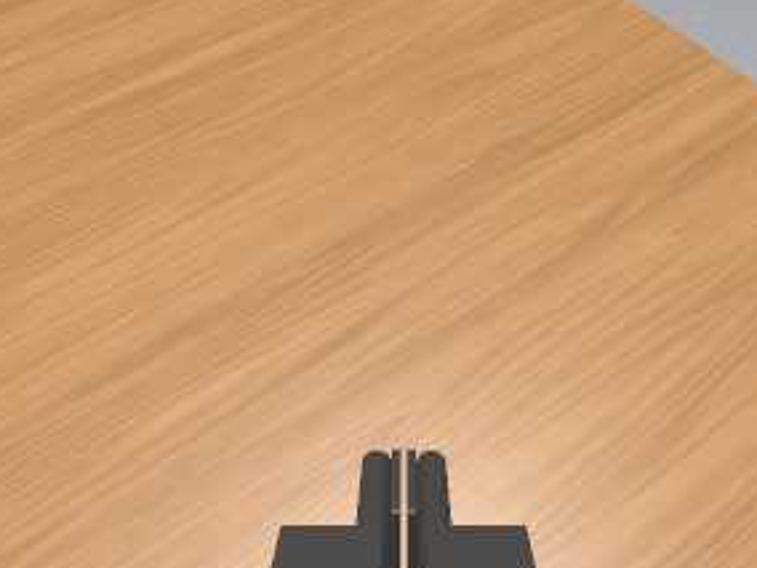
<question>In the image from the wrist camera, what shift lines the gripper up on point (x=542, y=118) in inches? Digits only. Positive means right and up.</question>
<answer>(+2, +2)</answer>
<question>The gripper tips — how far from point (x=147, y=516) in inches? Digits only.</question>
<answer>3</answer>
<question>How far does the camera sit from point (x=542, y=118) in inches? Digits only.</question>
<answer>10</answer>
